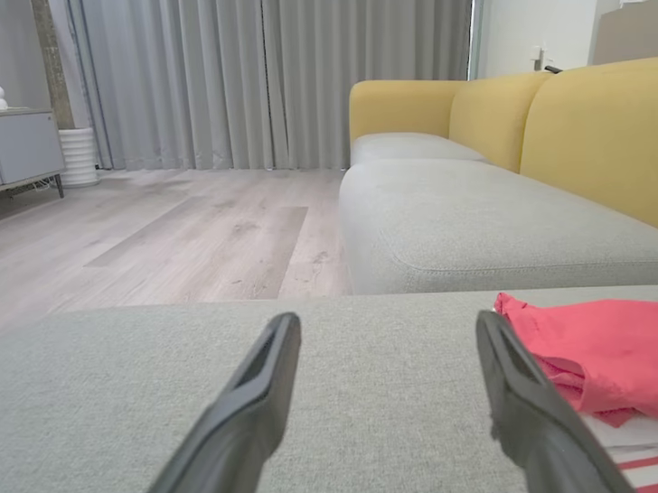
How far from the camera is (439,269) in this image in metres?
0.63

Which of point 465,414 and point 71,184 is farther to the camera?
point 71,184

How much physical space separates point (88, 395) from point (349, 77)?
349.6cm

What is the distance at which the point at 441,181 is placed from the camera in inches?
41.90

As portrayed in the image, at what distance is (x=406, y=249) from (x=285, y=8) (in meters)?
3.21

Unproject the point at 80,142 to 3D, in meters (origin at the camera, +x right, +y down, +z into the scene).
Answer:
(-1.535, -0.644, 2.995)

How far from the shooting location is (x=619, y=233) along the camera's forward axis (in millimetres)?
695

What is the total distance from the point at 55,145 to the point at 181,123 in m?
1.11

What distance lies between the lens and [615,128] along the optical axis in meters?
1.00

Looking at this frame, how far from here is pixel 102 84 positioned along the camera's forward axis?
11.797 ft

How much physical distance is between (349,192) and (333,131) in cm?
242.8

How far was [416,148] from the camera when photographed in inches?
78.20

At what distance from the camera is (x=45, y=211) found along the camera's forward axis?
8.033ft

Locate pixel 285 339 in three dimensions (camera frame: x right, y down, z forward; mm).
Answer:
(-9, 20, 94)

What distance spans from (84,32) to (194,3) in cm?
82.9

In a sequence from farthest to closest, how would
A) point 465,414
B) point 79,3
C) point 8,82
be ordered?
point 79,3 > point 8,82 > point 465,414

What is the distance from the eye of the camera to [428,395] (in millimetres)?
273

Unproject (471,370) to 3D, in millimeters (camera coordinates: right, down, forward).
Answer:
(100, 87, 295)

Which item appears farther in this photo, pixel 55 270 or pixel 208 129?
pixel 208 129

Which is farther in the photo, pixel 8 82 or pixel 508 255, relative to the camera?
pixel 8 82

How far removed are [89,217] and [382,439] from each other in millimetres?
2421

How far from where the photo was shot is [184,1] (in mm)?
3402

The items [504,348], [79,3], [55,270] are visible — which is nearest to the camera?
[504,348]
